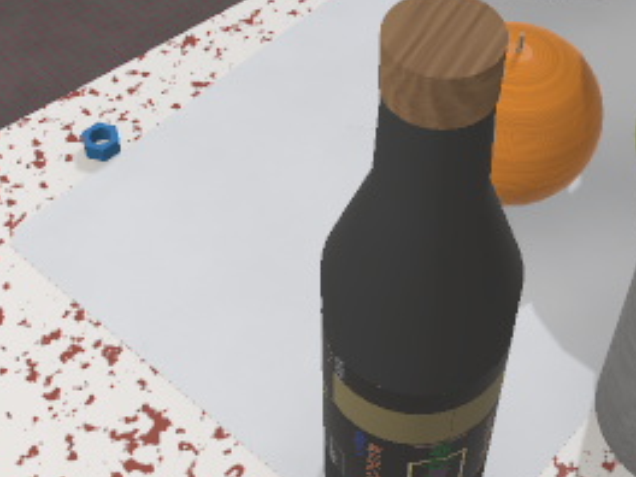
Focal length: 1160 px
Comparing the spot at (61, 83) with the bottle at (420, 285), the nearer to the camera is the bottle at (420, 285).
Going straight from the bottle at (420, 285) to the spot at (422, 463) covers 8.9 centimetres.
Of the spot at (608, 97) and the spot at (422, 463), the lower depth value goes to the spot at (422, 463).
The camera sees the spot at (581, 352) at a depth of 48.2 centimetres.
Of the spot at (487, 304) and the spot at (632, 381), the one with the larger depth is the spot at (632, 381).
